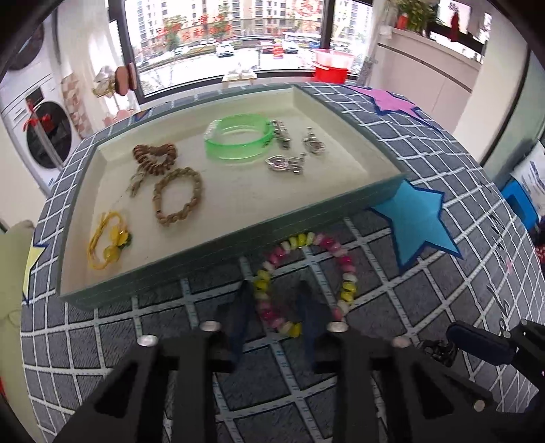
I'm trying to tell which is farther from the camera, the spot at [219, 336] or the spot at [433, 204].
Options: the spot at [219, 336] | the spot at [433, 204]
the spot at [433, 204]
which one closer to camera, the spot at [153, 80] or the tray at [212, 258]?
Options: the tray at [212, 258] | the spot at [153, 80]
the tray at [212, 258]
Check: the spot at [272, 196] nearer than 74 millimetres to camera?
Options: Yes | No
No
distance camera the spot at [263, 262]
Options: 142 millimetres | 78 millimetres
142 millimetres
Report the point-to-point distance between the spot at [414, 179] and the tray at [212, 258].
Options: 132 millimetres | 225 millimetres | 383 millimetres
225 millimetres
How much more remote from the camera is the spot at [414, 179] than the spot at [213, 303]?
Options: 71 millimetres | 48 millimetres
71 millimetres
